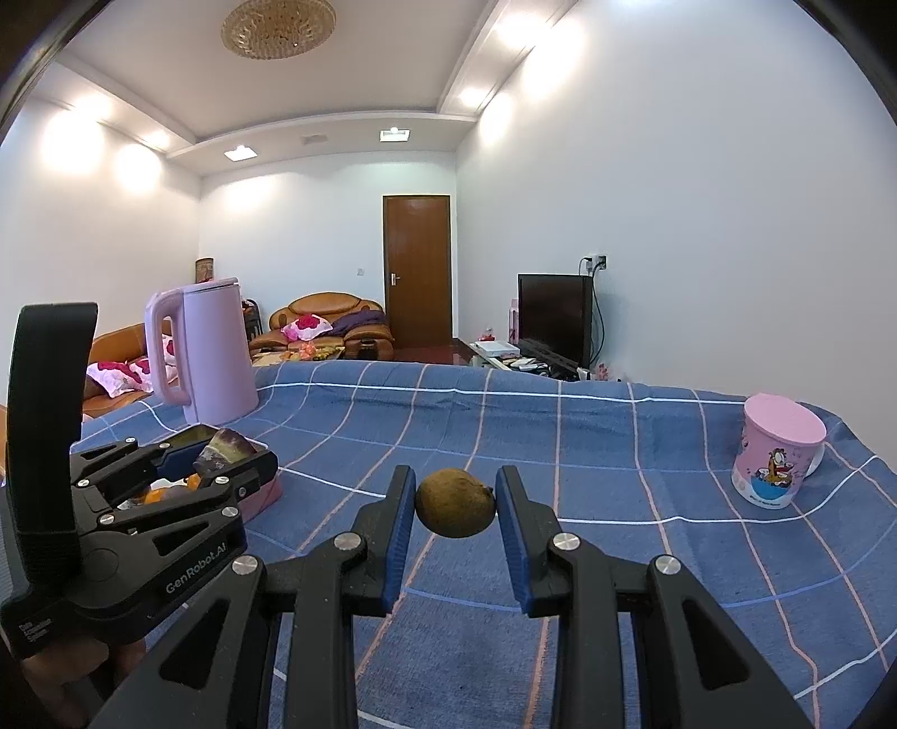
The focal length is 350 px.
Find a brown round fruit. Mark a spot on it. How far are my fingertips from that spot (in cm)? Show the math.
Where the fingertips would meet: pixel (454, 480), depth ≈ 12.9 cm
Brown round fruit: pixel (456, 503), depth ≈ 10.8 cm
Ahead = object depth − fingertip depth = 10.8 − 12.9 = -2.1 cm
Right of the fingertips ≈ 0.0 cm
Down from the fingertips ≈ 0.2 cm
Straight-line distance = √(ahead² + right² + down²) = √((-2.1)² + 0.0² + 0.2²) = 2.1 cm
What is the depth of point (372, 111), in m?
2.722
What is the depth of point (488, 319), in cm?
338.3
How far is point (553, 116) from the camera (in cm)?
161.8
